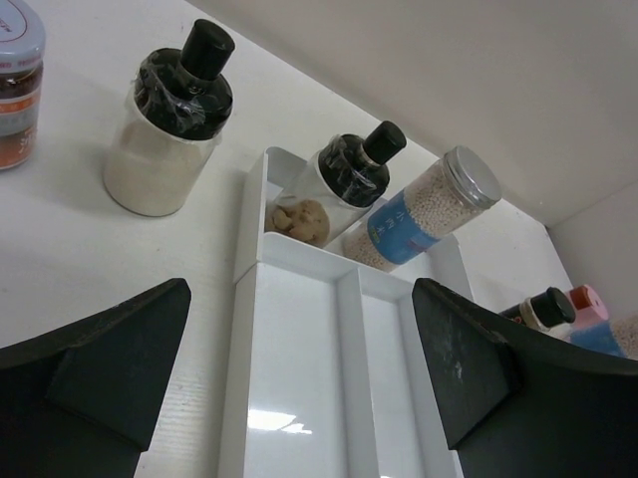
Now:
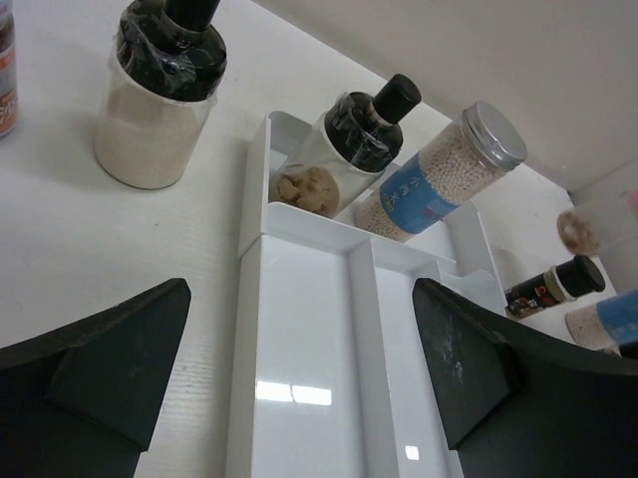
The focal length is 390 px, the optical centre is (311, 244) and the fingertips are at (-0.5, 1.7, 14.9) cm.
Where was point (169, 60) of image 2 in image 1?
[182, 105]
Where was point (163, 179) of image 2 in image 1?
[166, 207]
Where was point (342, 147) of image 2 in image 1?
[334, 184]
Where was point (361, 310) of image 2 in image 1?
[348, 336]
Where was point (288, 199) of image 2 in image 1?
[282, 229]
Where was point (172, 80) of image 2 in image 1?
[184, 122]
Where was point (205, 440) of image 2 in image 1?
[199, 457]
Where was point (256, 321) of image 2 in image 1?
[250, 344]
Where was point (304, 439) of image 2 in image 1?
[292, 464]
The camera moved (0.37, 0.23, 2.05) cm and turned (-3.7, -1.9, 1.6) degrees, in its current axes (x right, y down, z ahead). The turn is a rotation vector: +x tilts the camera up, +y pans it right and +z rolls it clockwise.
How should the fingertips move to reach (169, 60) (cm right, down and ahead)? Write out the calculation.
In image 1: (182, 105)
Lens distortion: small
Without the rotation = (182, 105) rotated by (3.7, 1.9, -1.6) degrees = (189, 81)
Disparity in y = 81 - 60 = 21 px
Pixels from centre = 81 - 244 = -163 px
Depth = (focal length * move down - pixels from centre * move ahead) / disparity = (390 * 0.23 - (-163) * 2.05) / 21 = (89.7 - (-334.15)) / 21 = 423.85 / 21 = 20.2 cm
Right of the camera = (x - centre x) * depth / focal length = (169 - 311) * 20.2 / 390 = -7.4 cm
Down from the camera = (y - centre y) * depth / focal length = (60 - 244) * 20.2 / 390 = -9.5 cm
From the fingertips = (right, down, depth) - fingertips = (-7.4, -9.5, 20.2) - (-0.5, 1.7, 14.9) = (-6.9, -11.2, 5.3) cm
Between the fingers? no
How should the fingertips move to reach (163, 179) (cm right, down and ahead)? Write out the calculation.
In image 1: (166, 207)
Lens distortion: small
Without the rotation = (166, 207) rotated by (3.7, 1.9, -1.6) degrees = (178, 186)
Disparity in x = 178 - 163 = 15 px
Pixels from centre = 178 - 311 = -133 px
Depth = (focal length * move right - pixels from centre * move ahead) / disparity = (390 * 0.37 - (-133) * 2.05) / 15 = (144.3 - (-272.65)) / 15 = 416.95 / 15 = 27.8 cm
Right of the camera = (x - centre x) * depth / focal length = (163 - 311) * 27.8 / 390 = -10.5 cm
Down from the camera = (y - centre y) * depth / focal length = (179 - 244) * 27.8 / 390 = -4.6 cm
From the fingertips = (right, down, depth) - fingertips = (-10.5, -4.6, 27.8) - (-0.5, 1.7, 14.9) = (-10.0, -6.3, 12.9) cm
Between the fingers? no
